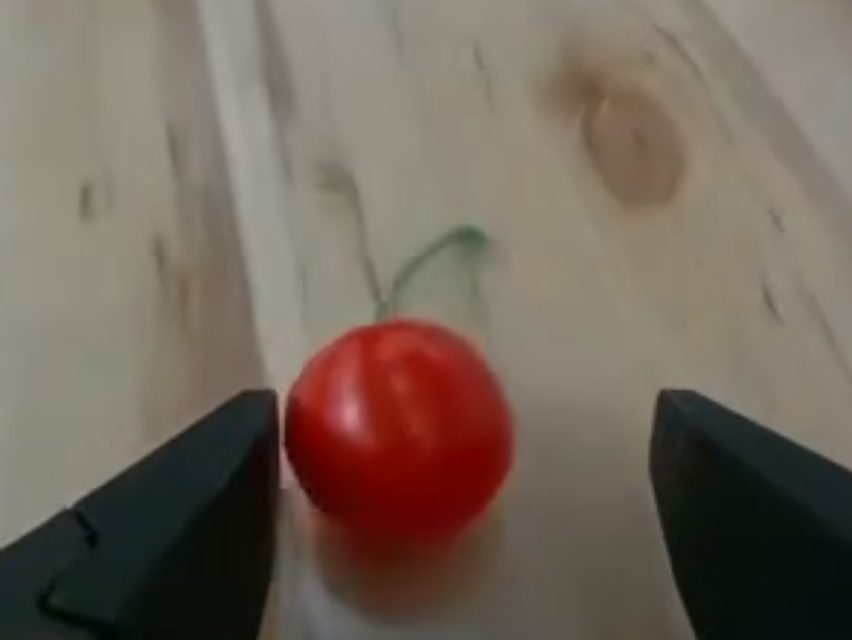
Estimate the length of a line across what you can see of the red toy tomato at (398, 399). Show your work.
True size ~ 2.4 cm
Edge pixels: (398, 321), (398, 542)
Size in pixels = 542 - 321 = 221 px
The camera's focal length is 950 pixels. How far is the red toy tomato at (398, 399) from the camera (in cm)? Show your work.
Depth = focal length * true size / size in pixels = 950 * 2.4 / 221 = 10.3 cm
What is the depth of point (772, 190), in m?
0.152
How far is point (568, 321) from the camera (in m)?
0.134
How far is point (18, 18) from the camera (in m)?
0.166
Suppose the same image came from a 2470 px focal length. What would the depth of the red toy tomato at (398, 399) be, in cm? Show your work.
Depth = focal length * true size / size in pixels = 2470 * 2.4 / 221 = 26.8 cm
